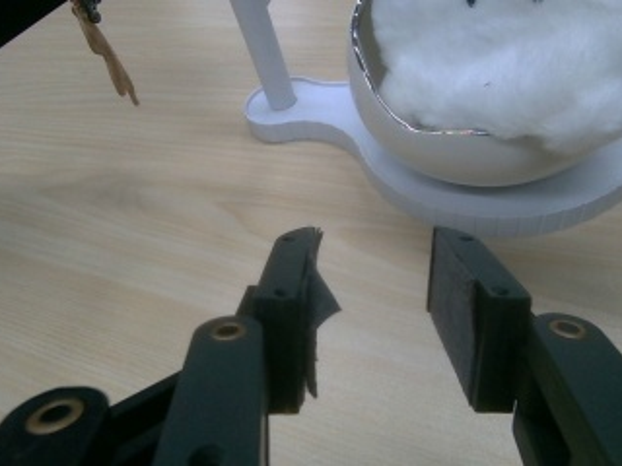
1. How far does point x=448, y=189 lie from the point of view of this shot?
0.215 m
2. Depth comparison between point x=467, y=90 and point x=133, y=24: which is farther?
point x=133, y=24
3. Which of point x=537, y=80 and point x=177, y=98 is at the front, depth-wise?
point x=537, y=80
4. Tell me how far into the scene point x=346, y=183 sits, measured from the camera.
0.258 m
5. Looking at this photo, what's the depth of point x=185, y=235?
0.269 m
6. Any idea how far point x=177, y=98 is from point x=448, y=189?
0.257 m
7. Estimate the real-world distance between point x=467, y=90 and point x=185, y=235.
0.186 m
